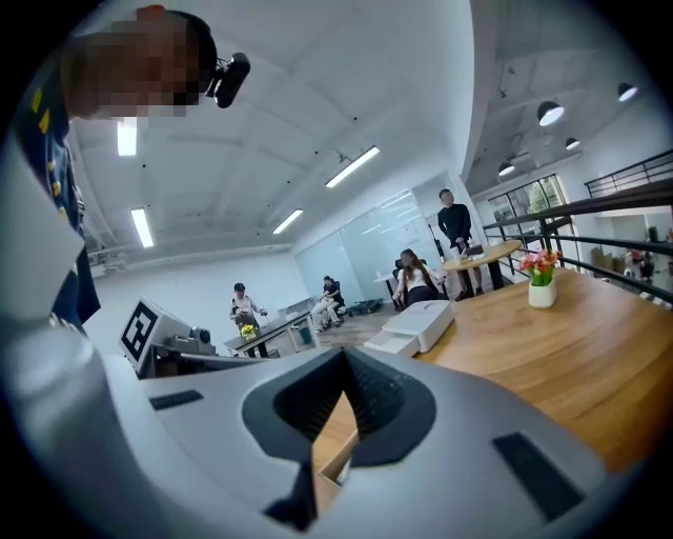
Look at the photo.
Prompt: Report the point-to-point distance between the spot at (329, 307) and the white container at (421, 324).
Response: 3.37 metres

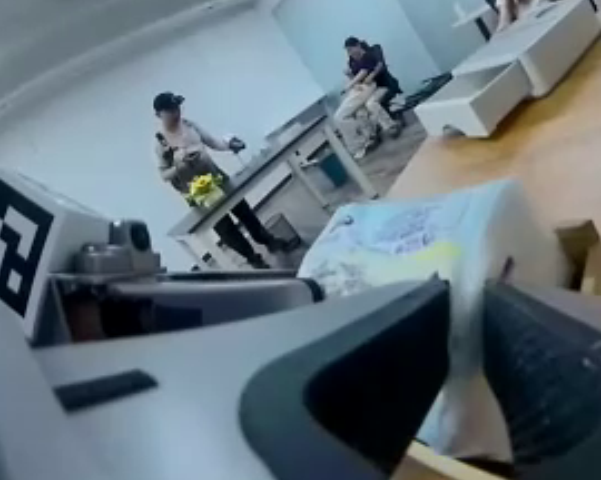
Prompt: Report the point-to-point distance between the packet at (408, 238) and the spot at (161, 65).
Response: 5.19 metres

